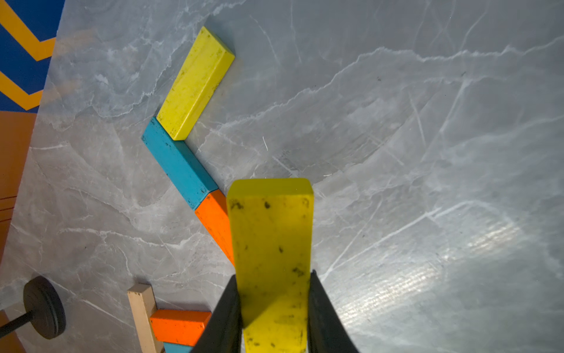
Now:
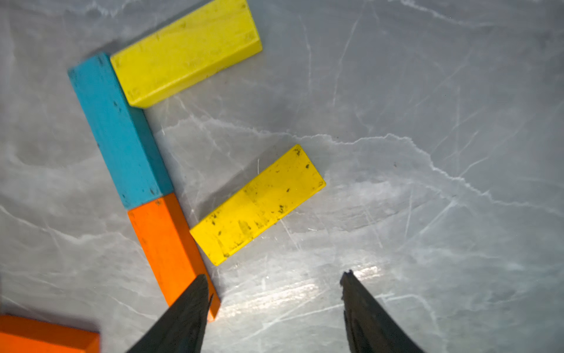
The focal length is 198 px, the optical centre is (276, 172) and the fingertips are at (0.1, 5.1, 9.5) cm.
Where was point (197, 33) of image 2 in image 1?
[191, 72]
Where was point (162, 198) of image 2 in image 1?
[210, 193]
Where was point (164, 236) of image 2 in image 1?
[220, 220]
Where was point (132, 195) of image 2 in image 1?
[193, 198]
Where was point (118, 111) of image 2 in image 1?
[169, 147]
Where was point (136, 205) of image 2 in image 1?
[197, 204]
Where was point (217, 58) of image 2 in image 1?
[207, 80]
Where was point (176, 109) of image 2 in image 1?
[201, 130]
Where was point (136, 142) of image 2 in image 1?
[184, 162]
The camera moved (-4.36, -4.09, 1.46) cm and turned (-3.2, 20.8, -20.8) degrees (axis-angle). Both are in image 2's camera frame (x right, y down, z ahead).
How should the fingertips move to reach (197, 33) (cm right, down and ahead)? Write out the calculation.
Match in image 1: (191, 72)
Lens distortion: small
With the camera's turn undone = (191, 72) rotated by (3.2, -20.8, 20.8) degrees = (142, -13)
Parallax in x = 142 - 197 = -55 px
Pixels from centre = 142 - 276 = -134 px
Depth = (focal length · move right - pixels from centre · move ahead) / parallax = (198 · (-4.36) - (-134) · 1.46) / (-55) = (-863.28 - (-195.64)) / (-55) = -667.64 / (-55) = 12.1 cm
Right of the camera ≈ -4.8 cm
Down from the camera ≈ -7.9 cm
Offset = (right, down, depth) - fingertips = (-4.8, -7.9, 12.1) - (0.1, 5.1, 9.5) = (-4.9, -13.0, 2.6) cm
Between the fingers? no
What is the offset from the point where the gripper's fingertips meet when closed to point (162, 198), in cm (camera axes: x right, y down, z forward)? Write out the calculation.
Match in image 1: (210, 193)
Lens distortion: small
With the camera's turn undone = (210, 193) rotated by (3.2, -20.8, 20.8) degrees = (114, 140)
Parallax in y = 140 - 198 = -58 px
Pixels from centre = 140 - 172 = -32 px
Depth = (focal length · move down - pixels from centre · move ahead) / parallax = (198 · (-4.09) - (-32) · 1.46) / (-58) = (-809.82 - (-46.72)) / (-58) = -763.1 / (-58) = 13.2 cm
Right of the camera = (x - centre x) · depth / focal length = (162 - 276) · 13.2 / 198 = -7.6 cm
Down from the camera = (y - centre y) · depth / focal length = (198 - 172) · 13.2 / 198 = 1.7 cm
Offset = (right, down, depth) - fingertips = (-7.6, 1.7, 13.2) - (0.1, 5.1, 9.5) = (-7.7, -3.4, 3.7) cm
Between the fingers? no
